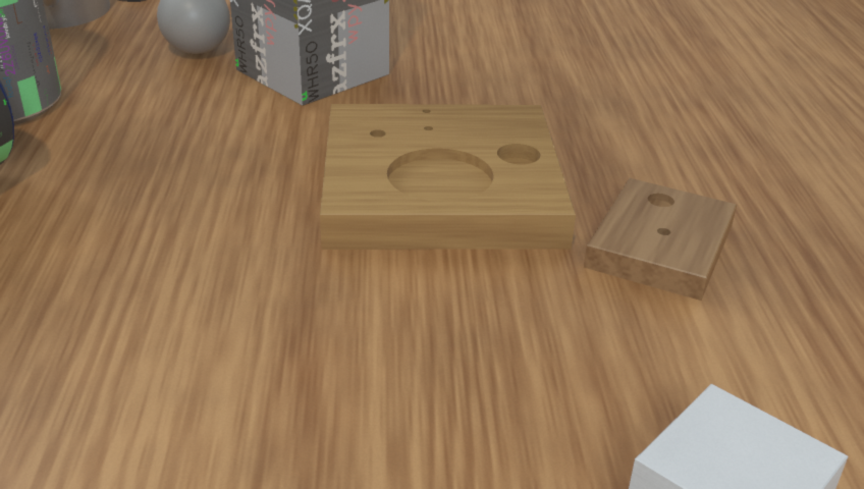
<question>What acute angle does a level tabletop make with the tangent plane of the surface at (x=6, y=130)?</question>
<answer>Roughly 79 degrees.</answer>
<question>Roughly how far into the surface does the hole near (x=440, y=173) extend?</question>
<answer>Roughly 0.2 inches.</answer>
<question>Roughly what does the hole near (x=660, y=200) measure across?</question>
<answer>Roughly 0.5 inches.</answer>
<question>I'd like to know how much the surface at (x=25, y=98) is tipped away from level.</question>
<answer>Roughly 90 degrees.</answer>
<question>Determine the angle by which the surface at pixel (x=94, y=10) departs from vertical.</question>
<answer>Roughly 0 degrees.</answer>
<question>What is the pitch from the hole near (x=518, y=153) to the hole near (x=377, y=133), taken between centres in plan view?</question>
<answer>Roughly 2.7 inches.</answer>
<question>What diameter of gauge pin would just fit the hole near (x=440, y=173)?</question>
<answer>Roughly 1.9 inches.</answer>
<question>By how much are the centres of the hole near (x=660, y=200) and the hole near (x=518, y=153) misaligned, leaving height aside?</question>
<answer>Roughly 2.7 inches.</answer>
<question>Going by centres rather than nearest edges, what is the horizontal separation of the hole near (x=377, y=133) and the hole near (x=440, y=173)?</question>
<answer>Roughly 1.9 inches.</answer>
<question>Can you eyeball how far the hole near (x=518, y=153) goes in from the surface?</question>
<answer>Roughly 0.3 inches.</answer>
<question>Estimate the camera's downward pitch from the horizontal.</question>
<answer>Roughly 34 degrees.</answer>
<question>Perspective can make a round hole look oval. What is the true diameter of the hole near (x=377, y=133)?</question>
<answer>Roughly 0.3 inches.</answer>
